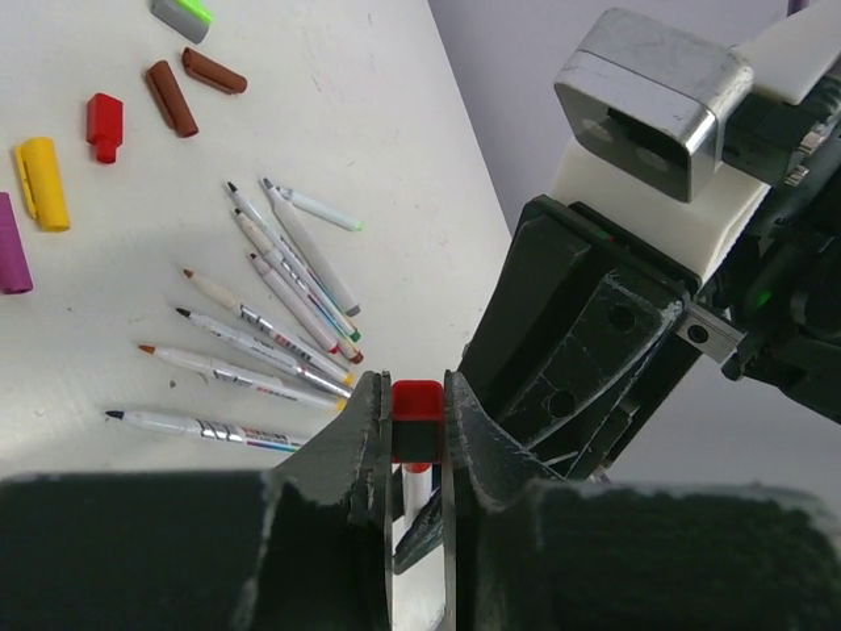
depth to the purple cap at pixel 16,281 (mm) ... 208
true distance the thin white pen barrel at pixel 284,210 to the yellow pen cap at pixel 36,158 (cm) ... 14.1
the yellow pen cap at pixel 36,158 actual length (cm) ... 4.2
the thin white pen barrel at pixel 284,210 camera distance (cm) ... 34.2
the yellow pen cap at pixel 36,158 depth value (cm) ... 22.6
